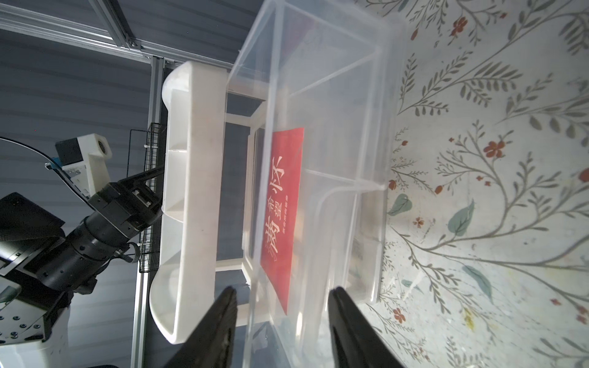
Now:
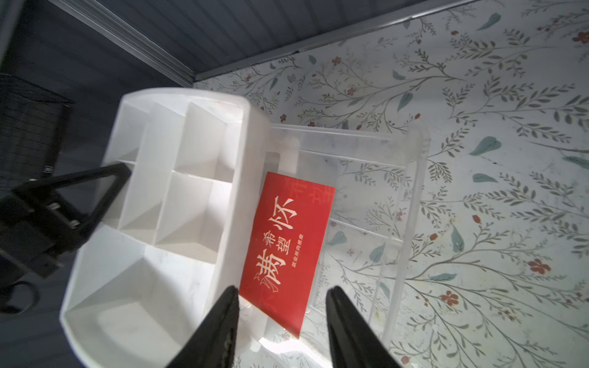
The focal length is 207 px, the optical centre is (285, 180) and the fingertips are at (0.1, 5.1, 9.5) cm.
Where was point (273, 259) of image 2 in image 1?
[273, 226]
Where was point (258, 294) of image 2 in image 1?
[267, 263]
